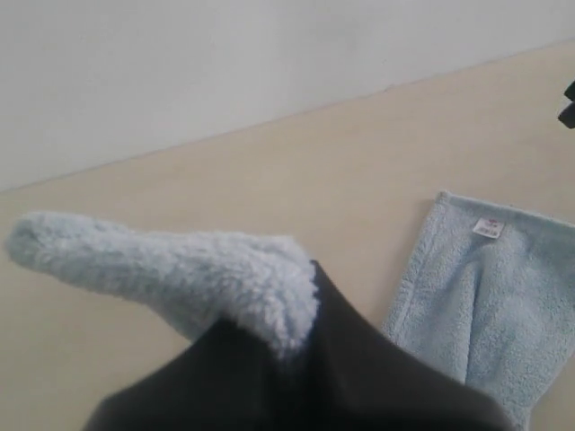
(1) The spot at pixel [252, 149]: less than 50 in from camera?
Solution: Yes.
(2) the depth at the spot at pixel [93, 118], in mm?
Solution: About 743 mm.
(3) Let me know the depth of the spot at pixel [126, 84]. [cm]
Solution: About 71.7 cm.
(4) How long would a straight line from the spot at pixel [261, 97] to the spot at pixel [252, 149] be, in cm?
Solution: About 9.7 cm.
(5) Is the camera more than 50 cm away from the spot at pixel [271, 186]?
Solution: Yes.
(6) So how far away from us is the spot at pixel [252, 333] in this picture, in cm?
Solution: About 7.9 cm.
